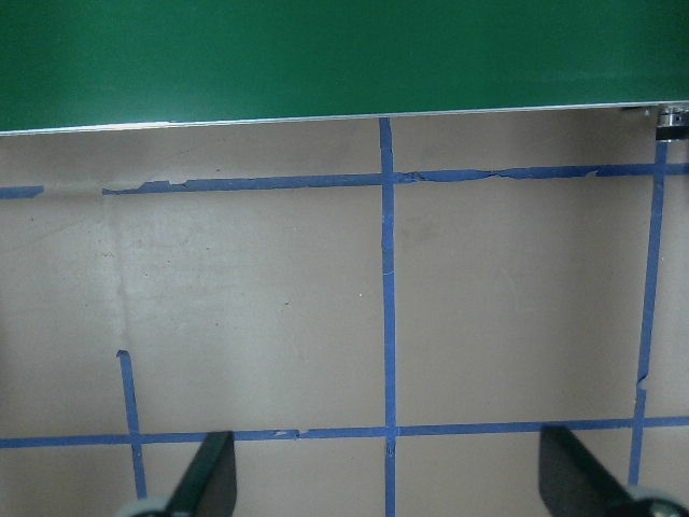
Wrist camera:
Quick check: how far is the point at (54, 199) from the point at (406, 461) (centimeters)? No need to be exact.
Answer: 40 cm
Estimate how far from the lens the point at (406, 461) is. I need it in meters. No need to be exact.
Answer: 0.48 m
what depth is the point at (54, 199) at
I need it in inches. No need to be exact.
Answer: 17 in
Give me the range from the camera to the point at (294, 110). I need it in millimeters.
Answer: 353 mm
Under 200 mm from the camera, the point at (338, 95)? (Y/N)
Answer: N
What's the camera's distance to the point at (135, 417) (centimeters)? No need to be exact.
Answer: 47 cm
